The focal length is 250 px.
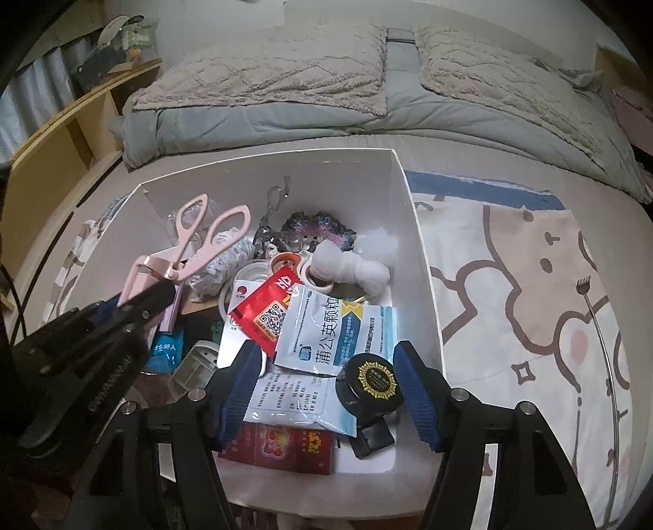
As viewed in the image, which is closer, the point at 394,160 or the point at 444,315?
the point at 394,160

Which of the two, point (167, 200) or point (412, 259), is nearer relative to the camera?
point (412, 259)

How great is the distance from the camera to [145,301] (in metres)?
0.121

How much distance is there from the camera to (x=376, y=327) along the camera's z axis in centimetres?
19.6

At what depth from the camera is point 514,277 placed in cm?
24.7

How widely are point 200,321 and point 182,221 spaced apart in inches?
3.84

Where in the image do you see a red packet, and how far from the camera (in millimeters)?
(269, 310), 192 millimeters

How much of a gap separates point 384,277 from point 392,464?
0.531ft

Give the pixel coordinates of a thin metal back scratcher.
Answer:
(603, 347)

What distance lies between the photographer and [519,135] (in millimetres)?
419

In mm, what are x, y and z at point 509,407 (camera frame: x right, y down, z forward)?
(168, 118, 167)

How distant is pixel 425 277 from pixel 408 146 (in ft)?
1.493

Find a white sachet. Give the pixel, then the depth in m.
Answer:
[335, 326], 0.189 m

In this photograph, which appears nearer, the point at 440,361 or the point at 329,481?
the point at 440,361

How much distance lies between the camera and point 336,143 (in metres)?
0.482

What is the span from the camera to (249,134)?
19.35 inches

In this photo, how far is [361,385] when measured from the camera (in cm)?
15.2

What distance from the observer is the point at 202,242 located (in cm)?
27.1

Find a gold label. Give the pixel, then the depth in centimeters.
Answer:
(374, 385), 15.4 centimeters

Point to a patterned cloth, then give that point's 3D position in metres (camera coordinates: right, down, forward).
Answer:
(531, 285), at (0.250, 0.007, 0.238)

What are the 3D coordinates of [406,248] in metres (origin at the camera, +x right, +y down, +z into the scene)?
(0.057, -0.024, 0.179)

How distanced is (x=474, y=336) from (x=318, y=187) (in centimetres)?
21.6
